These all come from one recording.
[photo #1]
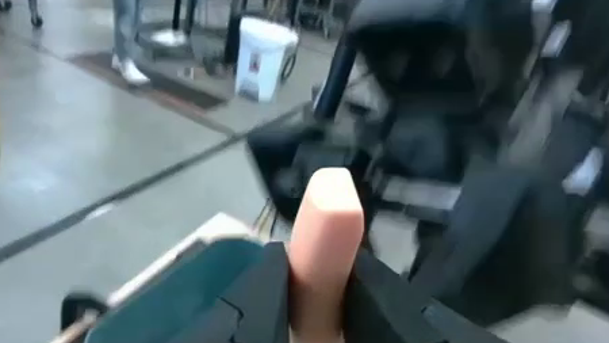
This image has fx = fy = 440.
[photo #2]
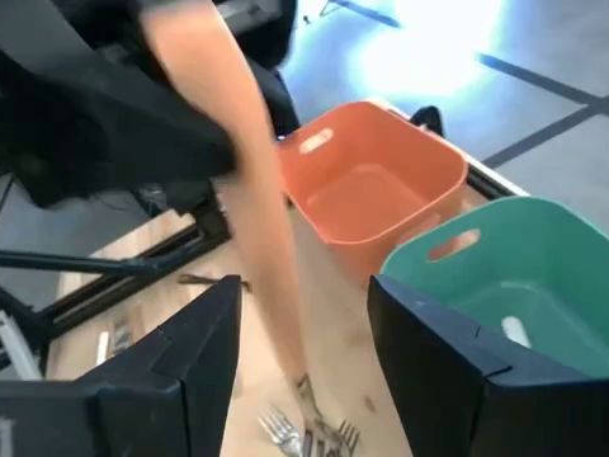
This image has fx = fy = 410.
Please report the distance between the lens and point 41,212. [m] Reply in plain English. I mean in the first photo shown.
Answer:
The estimated depth of point 41,212 from the camera is 1.94 m.
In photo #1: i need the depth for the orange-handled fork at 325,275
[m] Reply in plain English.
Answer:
Relative to the camera, the orange-handled fork at 325,275 sits at a depth of 0.09 m.
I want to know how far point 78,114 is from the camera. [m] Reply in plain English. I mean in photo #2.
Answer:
The camera sees point 78,114 at a depth of 0.10 m.
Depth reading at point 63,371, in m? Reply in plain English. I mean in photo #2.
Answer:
The distance from the camera to point 63,371 is 0.64 m.
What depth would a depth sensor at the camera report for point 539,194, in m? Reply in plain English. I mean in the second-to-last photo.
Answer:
In camera coordinates, point 539,194 has a depth of 0.13 m.
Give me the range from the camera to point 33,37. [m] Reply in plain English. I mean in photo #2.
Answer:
Point 33,37 sits 0.09 m from the camera.
